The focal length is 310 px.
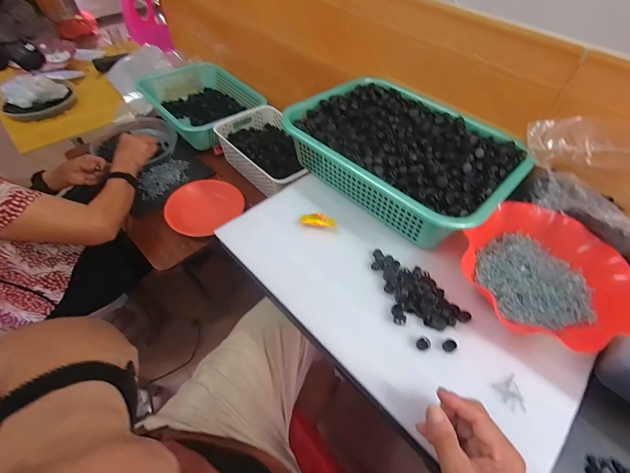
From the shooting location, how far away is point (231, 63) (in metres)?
1.277

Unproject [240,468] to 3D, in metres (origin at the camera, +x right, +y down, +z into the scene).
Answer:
(-0.093, 0.292, 0.386)

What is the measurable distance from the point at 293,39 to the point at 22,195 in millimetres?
1079

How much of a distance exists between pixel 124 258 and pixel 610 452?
3.382 ft

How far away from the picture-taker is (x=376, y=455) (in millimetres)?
944

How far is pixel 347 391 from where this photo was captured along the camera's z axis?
99.2 cm

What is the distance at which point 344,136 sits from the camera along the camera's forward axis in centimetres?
55.7

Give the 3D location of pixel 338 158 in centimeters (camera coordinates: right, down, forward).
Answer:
(3.9, -13.0, 51.5)

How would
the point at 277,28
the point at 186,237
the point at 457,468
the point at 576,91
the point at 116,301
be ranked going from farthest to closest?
the point at 277,28 → the point at 116,301 → the point at 186,237 → the point at 576,91 → the point at 457,468

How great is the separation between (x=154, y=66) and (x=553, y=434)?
1547 millimetres

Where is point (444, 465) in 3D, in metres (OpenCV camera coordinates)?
(0.120, 0.211, 0.284)

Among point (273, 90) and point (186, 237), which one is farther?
point (273, 90)

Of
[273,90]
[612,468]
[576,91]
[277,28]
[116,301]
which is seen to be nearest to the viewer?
[612,468]

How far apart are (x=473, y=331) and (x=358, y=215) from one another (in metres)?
0.250

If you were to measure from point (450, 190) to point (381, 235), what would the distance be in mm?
126

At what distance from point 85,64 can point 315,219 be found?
4.641 ft

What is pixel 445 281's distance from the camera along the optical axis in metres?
0.460

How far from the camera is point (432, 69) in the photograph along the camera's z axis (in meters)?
0.915

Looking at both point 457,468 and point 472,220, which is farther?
point 472,220

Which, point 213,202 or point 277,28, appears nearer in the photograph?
point 213,202

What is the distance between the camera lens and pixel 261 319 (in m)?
0.559

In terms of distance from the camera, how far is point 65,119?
104.4 cm

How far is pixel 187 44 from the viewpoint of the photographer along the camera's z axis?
123.4 centimetres
